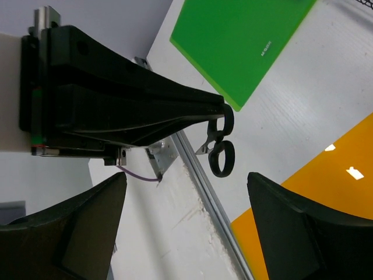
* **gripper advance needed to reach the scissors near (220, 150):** 36 mm.
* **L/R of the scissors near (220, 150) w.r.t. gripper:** Right.
